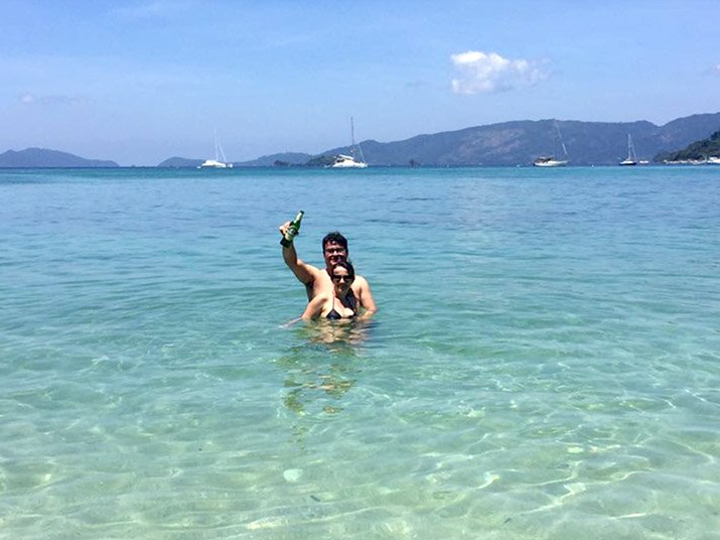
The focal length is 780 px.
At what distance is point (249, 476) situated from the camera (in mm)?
5084

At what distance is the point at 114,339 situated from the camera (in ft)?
29.2

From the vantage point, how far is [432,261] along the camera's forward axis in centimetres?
1563

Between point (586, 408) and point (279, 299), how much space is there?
19.9ft

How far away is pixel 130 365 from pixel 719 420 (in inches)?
210

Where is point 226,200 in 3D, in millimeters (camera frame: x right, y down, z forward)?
(-7599, -3913, 44182)

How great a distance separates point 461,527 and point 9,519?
104 inches

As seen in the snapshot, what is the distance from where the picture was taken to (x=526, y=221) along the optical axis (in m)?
26.0

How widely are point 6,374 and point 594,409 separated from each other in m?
5.42

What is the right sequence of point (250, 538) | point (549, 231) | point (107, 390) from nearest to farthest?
point (250, 538) → point (107, 390) → point (549, 231)

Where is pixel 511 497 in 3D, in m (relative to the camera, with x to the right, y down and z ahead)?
(0.92, 1.38, 4.77)

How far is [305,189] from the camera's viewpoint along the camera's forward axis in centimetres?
6188

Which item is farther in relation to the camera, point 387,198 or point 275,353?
point 387,198

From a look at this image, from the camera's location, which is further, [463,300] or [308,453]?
[463,300]

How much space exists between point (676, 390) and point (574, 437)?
5.17 feet

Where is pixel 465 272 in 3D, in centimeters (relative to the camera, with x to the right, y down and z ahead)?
(189, 4, 1397)

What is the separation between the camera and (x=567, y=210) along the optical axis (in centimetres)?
3141

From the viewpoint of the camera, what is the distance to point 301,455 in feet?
17.7

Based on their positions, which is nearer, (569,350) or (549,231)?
(569,350)

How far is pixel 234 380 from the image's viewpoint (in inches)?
284

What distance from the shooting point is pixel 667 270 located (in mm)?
13652

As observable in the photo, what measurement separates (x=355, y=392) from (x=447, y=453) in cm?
150

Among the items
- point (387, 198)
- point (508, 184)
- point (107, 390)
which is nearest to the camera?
point (107, 390)
